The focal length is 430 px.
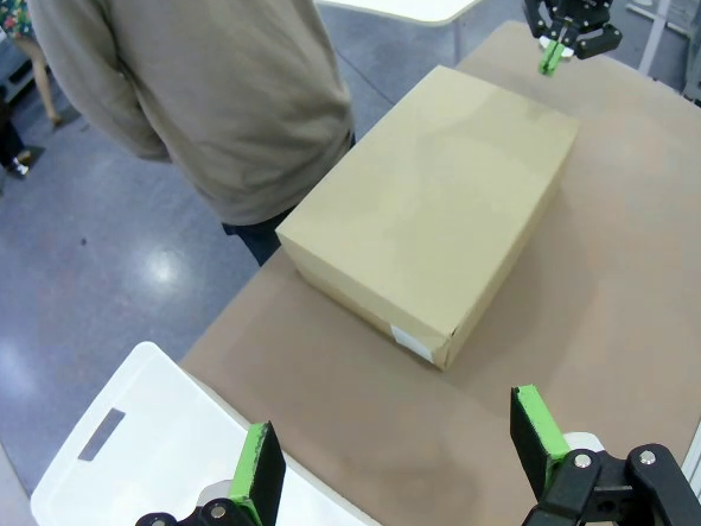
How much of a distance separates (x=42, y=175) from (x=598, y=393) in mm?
3134

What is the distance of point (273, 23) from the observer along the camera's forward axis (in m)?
0.521

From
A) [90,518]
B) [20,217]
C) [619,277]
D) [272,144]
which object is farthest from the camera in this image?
[20,217]

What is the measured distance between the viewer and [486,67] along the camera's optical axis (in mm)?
719

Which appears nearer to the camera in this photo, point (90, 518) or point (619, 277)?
point (90, 518)

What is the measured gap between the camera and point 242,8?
1.573ft

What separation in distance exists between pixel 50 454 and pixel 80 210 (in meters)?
1.316

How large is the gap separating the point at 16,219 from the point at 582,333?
3.026 m

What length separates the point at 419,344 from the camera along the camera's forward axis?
1.470ft

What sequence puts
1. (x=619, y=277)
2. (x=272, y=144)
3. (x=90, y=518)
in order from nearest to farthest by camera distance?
(x=90, y=518) < (x=619, y=277) < (x=272, y=144)

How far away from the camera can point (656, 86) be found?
65.3 centimetres

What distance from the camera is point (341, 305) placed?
21.09 inches

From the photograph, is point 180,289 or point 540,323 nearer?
point 540,323

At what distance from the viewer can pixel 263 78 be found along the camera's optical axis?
1.838ft

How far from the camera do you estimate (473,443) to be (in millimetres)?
433

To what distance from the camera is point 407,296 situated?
15.52 inches

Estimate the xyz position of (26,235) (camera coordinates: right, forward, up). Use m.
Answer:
(-1.970, 2.095, 0.181)

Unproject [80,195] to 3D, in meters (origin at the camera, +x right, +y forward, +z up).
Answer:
(-1.575, 2.149, 0.403)

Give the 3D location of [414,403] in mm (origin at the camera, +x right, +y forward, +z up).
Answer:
(72, 465, -158)

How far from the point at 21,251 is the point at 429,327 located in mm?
2625

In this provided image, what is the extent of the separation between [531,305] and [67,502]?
0.594 m

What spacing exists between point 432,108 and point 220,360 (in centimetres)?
41.7

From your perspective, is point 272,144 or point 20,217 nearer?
point 272,144
